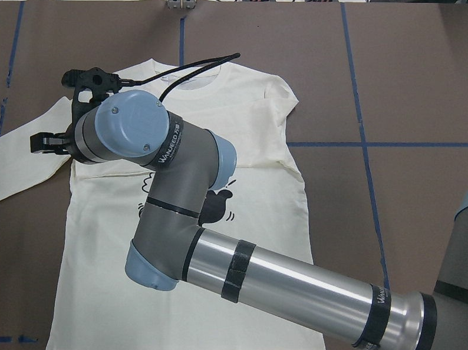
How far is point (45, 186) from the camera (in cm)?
86.0
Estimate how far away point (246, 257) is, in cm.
50.2
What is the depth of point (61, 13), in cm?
102.5
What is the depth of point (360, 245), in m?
0.823
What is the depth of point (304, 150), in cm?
89.5
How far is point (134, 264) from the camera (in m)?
0.532
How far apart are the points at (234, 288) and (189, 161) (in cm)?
16.7
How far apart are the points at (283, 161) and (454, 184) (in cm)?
36.7
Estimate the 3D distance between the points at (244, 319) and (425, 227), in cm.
41.8
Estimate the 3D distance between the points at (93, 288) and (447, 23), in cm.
105.1
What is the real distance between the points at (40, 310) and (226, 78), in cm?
63.4
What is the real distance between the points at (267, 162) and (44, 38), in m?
0.609
